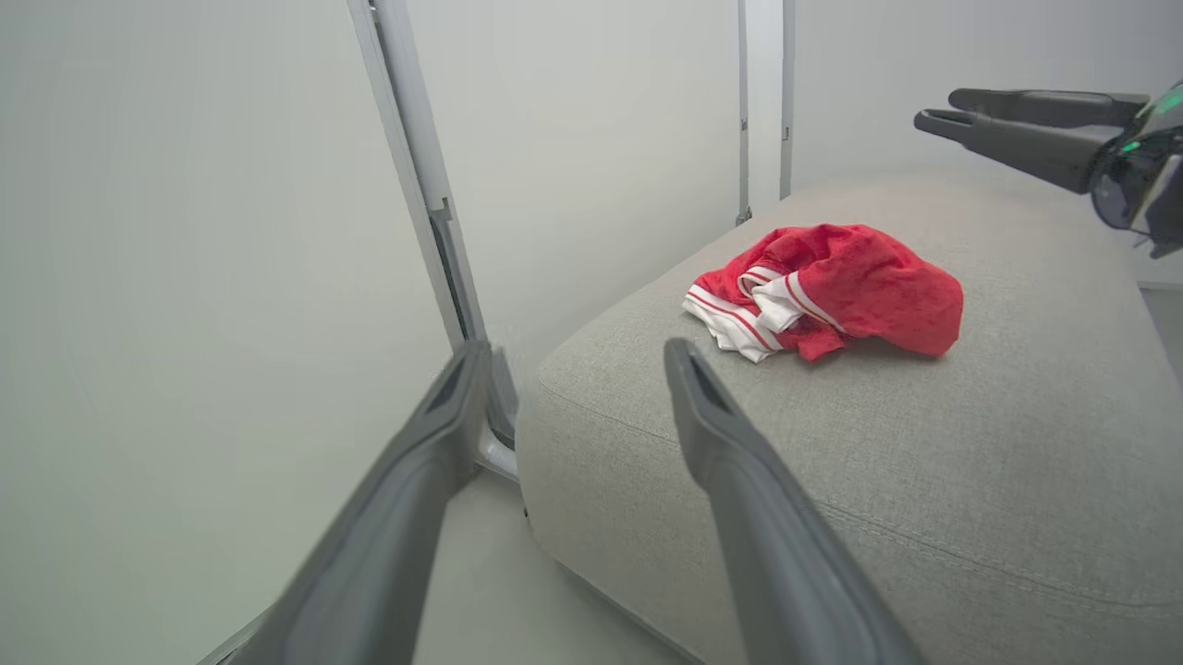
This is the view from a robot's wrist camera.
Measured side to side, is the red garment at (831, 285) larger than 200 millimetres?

No

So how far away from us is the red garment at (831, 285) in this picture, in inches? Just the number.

13.8

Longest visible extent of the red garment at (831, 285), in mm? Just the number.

240

